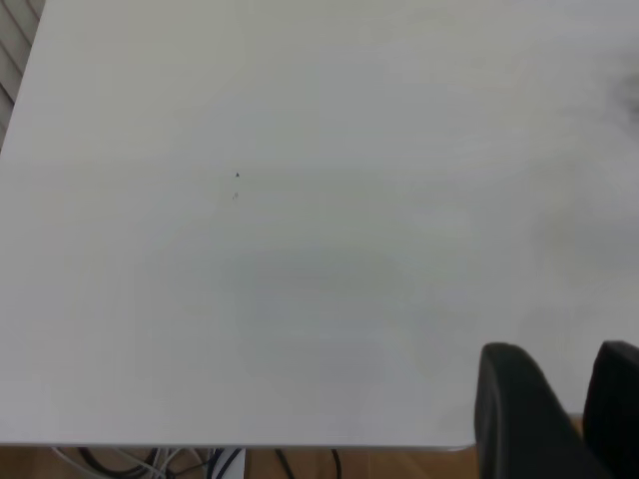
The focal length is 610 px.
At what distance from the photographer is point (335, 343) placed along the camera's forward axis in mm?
483

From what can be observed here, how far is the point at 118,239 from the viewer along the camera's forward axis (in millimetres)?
525

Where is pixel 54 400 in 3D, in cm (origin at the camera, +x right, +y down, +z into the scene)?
(-20.4, 11.6, 46.3)

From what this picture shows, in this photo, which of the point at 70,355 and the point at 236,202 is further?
the point at 236,202

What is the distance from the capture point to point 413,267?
514 millimetres

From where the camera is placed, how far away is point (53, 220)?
53.4 centimetres

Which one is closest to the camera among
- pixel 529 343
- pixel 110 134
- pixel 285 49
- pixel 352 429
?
pixel 352 429

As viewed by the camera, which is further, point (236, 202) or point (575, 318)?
point (236, 202)

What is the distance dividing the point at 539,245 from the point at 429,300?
110 mm

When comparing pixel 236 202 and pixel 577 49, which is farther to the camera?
pixel 577 49

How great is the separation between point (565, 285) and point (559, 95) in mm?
205

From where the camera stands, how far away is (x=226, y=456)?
122.6 centimetres

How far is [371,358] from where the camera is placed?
1.569 ft

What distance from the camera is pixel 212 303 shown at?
1.635 ft

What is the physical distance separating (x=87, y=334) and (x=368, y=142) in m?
0.30

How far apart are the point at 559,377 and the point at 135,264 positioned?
1.154 ft

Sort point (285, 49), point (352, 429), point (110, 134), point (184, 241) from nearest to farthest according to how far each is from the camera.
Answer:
1. point (352, 429)
2. point (184, 241)
3. point (110, 134)
4. point (285, 49)

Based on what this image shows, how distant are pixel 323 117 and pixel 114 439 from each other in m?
0.34

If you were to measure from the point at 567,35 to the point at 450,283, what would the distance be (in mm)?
317

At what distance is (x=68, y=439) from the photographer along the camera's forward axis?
450 mm

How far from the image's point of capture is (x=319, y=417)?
1.501 feet

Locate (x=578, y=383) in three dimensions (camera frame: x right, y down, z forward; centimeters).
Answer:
(19.2, 10.5, 47.1)

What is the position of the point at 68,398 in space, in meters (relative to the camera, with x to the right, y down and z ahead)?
(-0.194, 0.114, 0.464)
